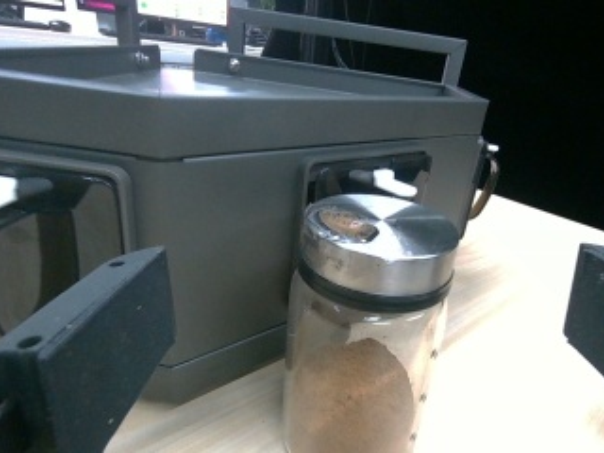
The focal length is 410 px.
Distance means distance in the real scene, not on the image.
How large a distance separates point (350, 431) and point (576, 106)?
0.90 m

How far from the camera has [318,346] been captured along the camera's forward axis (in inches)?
5.49

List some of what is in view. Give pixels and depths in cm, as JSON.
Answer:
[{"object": "rack", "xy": [210, 189], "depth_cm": 14.9}, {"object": "spice jar", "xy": [365, 331], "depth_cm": 13.0}]

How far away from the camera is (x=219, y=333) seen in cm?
18.2

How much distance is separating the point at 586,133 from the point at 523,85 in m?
0.17

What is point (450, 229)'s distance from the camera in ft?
0.46

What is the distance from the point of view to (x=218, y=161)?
14.6cm

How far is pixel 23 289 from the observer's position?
0.490 ft

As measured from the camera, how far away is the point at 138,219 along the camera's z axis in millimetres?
144

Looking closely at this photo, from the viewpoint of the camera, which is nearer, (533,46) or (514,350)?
(514,350)

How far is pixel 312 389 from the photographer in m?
0.15

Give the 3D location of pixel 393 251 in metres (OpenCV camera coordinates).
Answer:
(0.028, 0.008, 0.121)

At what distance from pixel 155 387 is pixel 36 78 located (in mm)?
124

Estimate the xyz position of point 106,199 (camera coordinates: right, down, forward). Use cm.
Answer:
(-6.3, -0.9, 13.9)

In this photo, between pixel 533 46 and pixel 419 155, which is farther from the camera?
pixel 533 46

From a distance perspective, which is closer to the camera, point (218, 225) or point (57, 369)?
point (57, 369)

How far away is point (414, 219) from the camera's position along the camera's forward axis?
14.3 centimetres

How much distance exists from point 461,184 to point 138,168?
0.20 meters
